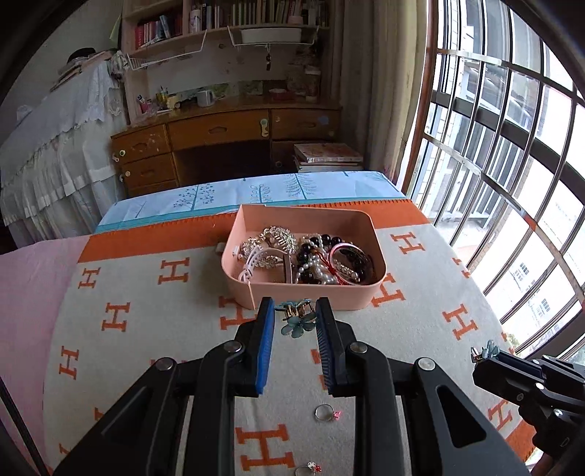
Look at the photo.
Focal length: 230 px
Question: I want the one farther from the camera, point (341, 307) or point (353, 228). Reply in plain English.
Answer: Between point (341, 307) and point (353, 228), the object deeper in the scene is point (353, 228).

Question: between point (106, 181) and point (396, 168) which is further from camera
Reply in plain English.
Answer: Of point (106, 181) and point (396, 168), the more remote from the camera is point (106, 181).

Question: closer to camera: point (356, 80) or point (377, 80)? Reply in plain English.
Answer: In the comparison between point (356, 80) and point (377, 80), the closer to the camera is point (377, 80).

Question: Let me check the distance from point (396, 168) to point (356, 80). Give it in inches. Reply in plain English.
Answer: Point (396, 168) and point (356, 80) are 19.9 inches apart.

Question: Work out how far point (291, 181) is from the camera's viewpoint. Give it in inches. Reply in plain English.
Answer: From the lens, point (291, 181) is about 17.6 inches away.

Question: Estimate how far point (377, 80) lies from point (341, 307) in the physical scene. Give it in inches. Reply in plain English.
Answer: Going straight from point (341, 307) to point (377, 80) covers 31.1 inches.

